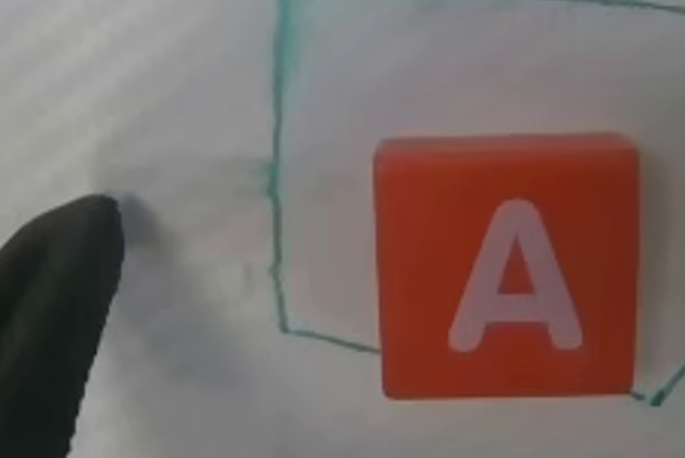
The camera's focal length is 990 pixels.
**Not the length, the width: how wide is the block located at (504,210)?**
Approximately 1.1 inches.

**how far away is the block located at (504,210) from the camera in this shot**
Estimated at 4.3 inches.

